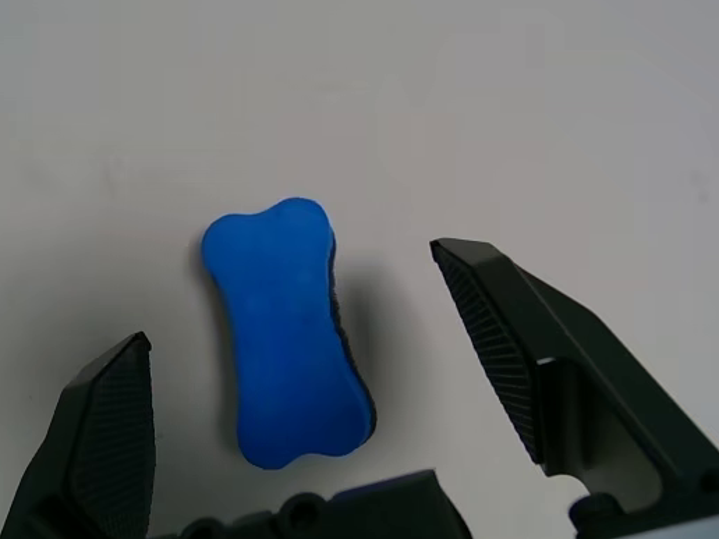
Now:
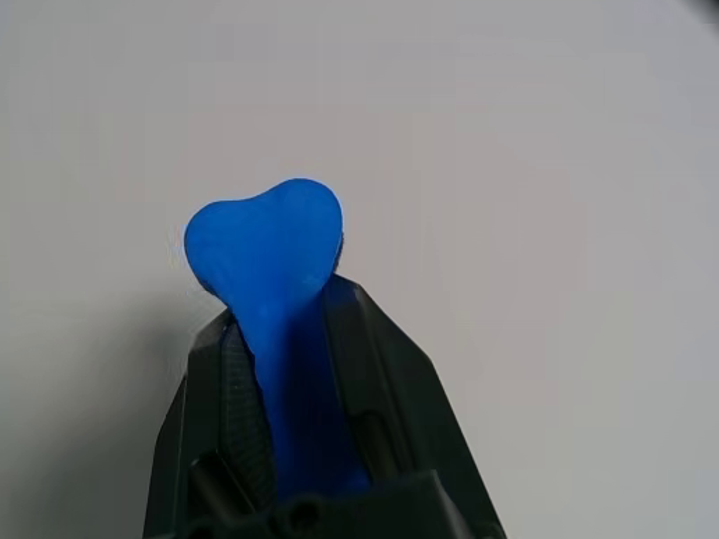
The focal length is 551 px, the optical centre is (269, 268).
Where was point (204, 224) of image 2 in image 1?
moved
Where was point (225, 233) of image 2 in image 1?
moved
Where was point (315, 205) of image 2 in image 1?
moved
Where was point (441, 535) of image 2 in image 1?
on the gripper
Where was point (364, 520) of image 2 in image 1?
on the gripper
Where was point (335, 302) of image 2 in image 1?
on the gripper
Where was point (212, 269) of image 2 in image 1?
moved
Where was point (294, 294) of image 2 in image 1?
moved
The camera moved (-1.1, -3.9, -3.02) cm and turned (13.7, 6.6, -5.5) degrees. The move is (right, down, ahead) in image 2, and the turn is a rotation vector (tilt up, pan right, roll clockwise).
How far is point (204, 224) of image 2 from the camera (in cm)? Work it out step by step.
Match in image 1: it moved, so can't triangulate
Estimated depth ~ 12.7 cm
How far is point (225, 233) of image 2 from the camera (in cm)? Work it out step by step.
Match in image 1: it moved, so can't triangulate
Estimated depth ~ 12.7 cm
